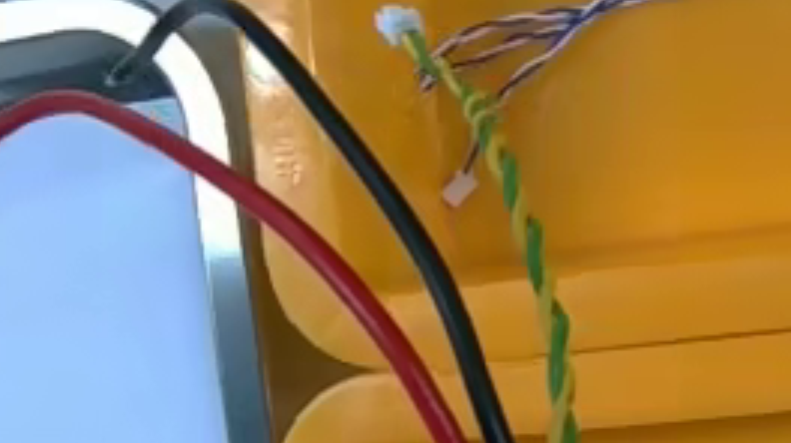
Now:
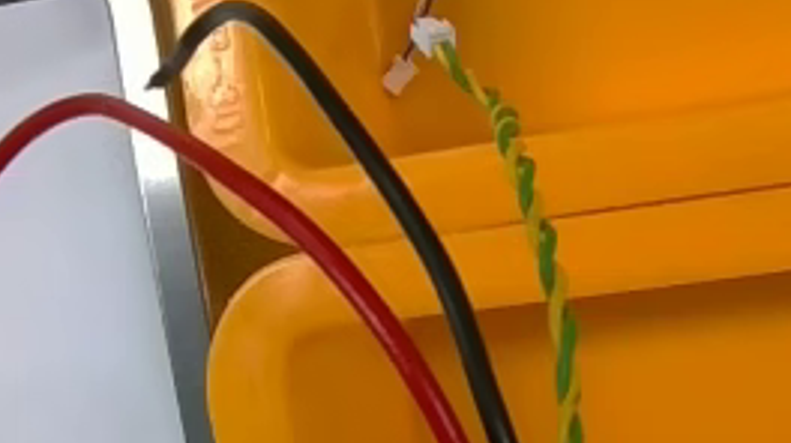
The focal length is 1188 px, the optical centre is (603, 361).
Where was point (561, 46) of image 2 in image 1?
[617, 166]
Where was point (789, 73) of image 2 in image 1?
out of view
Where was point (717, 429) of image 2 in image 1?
out of view
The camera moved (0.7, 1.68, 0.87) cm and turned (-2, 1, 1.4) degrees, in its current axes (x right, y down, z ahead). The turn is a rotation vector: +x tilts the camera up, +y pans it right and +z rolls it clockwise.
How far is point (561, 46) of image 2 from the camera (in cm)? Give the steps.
Same point in image 1: (617, 166)
Lens distortion: small
Corrected for the turn = (617, 166) rotated by (2, -1, -1.4) degrees = (591, 123)
Shift in y = 123 - 46 = 77 px
Pixels from centre = 123 - 361 = -238 px
Depth = (focal length * move down - pixels from centre * move ahead) / shift = (1188 * 1.68 - (-238) * 0.87) / 77 = (1995.84 - (-207.06)) / 77 = 2202.9 / 77 = 28.6 cm
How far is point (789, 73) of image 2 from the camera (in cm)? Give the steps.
Same point in image 1: out of view, so can't triangulate
Estimated depth: about 27.2 cm
